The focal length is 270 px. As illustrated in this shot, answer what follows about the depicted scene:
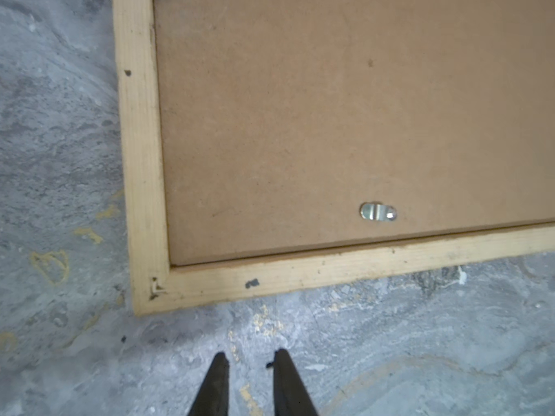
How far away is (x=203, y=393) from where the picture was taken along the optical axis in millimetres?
73

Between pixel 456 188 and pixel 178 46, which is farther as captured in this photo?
pixel 456 188

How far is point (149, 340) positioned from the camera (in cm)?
12.3

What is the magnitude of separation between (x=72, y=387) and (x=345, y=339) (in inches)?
5.37

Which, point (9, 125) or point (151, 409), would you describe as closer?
point (9, 125)

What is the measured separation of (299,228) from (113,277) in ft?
0.29

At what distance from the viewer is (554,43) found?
20.5 centimetres

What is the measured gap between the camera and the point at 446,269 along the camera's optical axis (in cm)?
18.5

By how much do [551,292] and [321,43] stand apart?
0.769 feet

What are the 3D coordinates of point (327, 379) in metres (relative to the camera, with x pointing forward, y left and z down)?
(0.156, -0.027, 0.089)

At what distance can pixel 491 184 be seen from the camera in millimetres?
184

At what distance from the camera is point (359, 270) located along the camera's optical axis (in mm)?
145

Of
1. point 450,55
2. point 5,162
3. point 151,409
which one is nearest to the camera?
point 5,162

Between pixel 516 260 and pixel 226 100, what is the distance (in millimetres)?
219

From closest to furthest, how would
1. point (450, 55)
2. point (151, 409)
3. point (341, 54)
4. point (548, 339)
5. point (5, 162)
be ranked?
point (5, 162), point (151, 409), point (341, 54), point (450, 55), point (548, 339)

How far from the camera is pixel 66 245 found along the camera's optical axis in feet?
0.36

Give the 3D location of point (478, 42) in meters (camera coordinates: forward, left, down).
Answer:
(0.181, -0.121, -0.094)

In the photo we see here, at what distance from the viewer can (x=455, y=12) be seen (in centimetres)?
17.4

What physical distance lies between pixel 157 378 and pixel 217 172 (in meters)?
0.10

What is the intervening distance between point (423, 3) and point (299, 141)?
0.359ft

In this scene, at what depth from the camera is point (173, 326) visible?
0.13 metres

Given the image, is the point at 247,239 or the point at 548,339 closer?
the point at 247,239

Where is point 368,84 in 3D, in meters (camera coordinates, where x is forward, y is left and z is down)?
(0.153, -0.047, -0.062)
